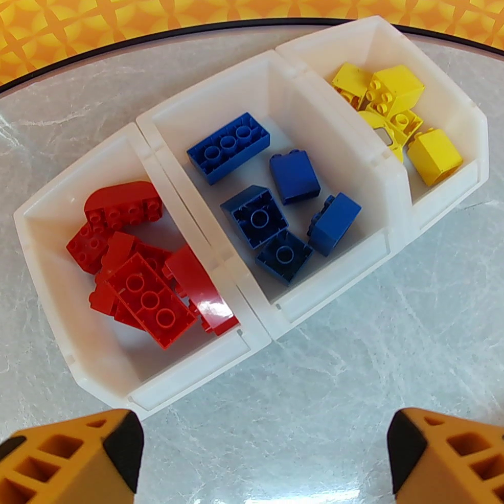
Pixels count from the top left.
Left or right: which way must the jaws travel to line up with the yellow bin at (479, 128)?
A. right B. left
A

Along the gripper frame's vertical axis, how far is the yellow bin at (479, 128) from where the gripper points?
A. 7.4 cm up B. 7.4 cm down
A

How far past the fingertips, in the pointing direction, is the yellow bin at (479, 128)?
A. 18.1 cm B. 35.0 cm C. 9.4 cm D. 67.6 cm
A

